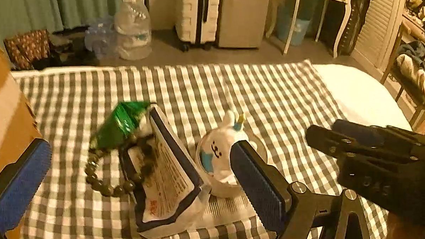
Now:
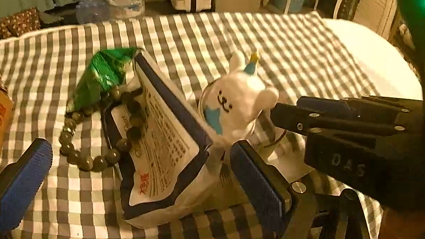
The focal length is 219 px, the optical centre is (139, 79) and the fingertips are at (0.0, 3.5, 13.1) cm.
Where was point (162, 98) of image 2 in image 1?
[169, 147]
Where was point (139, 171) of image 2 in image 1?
[150, 198]
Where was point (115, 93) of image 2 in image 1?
[132, 137]
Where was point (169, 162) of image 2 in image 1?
[173, 193]
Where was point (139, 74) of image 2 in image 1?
[152, 125]
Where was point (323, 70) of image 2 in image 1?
[307, 117]
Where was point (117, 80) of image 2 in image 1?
[134, 126]
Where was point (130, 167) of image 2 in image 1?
[142, 194]
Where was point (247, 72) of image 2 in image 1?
[235, 129]
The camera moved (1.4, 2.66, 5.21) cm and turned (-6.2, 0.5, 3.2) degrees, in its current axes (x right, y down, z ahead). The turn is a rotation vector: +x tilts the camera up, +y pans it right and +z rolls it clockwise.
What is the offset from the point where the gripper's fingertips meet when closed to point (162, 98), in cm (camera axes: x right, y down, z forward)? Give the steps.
Match in image 1: (169, 147)
Lens distortion: too large to triangulate
Estimated depth ≈ 13.3 cm
Right of the camera = (x − centre x) × depth ÷ focal length = (162 − 139) × 13.3 ÷ 219 = 1.4 cm
Down from the camera = (y − centre y) × depth ÷ focal length = (98 − 79) × 13.3 ÷ 219 = 1.2 cm
From the fingertips = (right, down, depth) − fingertips = (1.4, 1.2, 13.3) − (0.0, 3.5, 13.1) = (1.4, -2.3, 0.2) cm
If I closed now, would that point be between the fingertips? no
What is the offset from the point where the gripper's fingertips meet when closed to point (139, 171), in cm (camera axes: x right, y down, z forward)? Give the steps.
Match in image 1: (150, 198)
Lens distortion: too large to triangulate
Estimated depth ≈ 14.7 cm
Right of the camera ≈ 0.0 cm
Down from the camera ≈ 6.6 cm
From the fingertips = (right, down, depth) − fingertips = (0.0, 6.6, 14.7) − (0.0, 3.5, 13.1) = (0.0, 3.1, 1.6) cm
If I closed now, would that point be between the fingertips? no
